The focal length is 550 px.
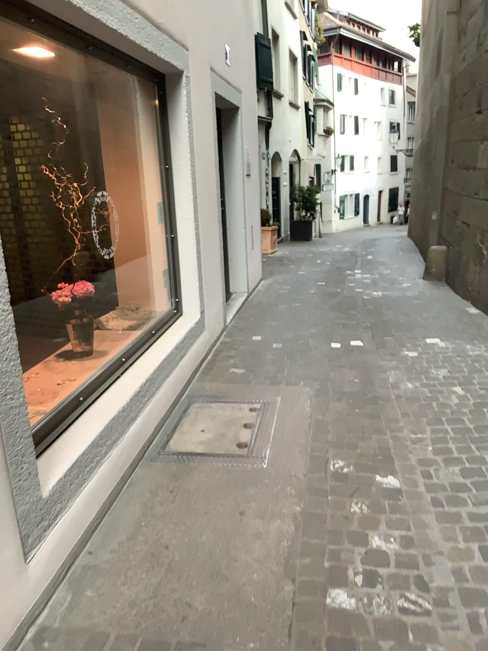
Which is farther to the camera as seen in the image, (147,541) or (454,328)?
(454,328)

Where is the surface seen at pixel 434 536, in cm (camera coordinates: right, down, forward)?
(76, 86, 219)

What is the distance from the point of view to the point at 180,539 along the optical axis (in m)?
2.21

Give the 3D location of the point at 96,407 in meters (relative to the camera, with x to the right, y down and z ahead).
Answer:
(-0.69, 0.39, 2.53)

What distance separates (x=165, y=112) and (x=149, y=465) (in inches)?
94.3

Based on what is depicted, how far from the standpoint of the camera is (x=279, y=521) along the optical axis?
90.7 inches

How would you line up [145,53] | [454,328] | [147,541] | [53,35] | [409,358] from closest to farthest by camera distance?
[147,541] → [53,35] → [145,53] → [409,358] → [454,328]

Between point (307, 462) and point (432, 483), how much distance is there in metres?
0.60

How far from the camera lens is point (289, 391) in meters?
3.66

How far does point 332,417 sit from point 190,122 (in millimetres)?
2237

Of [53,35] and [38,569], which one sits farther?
[53,35]

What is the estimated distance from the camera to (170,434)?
3107mm

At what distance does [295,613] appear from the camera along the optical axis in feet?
6.01

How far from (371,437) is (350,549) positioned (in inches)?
37.5

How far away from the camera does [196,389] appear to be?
3.77 m

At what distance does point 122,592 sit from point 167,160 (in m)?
2.81

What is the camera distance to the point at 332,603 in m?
1.87

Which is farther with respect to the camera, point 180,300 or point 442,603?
point 180,300

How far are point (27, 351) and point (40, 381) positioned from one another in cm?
95

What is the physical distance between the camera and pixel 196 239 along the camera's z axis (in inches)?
158

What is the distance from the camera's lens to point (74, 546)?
2.12m

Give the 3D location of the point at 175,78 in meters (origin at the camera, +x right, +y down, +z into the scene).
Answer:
(-0.46, -1.63, 3.64)

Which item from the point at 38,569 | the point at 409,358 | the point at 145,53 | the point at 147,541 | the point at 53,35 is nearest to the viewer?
the point at 38,569
